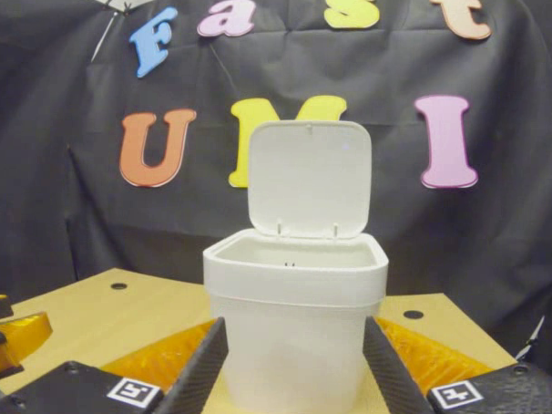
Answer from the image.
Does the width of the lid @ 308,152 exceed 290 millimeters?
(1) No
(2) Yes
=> 1
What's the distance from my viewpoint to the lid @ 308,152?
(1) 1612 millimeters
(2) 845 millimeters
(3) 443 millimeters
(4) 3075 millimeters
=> 3
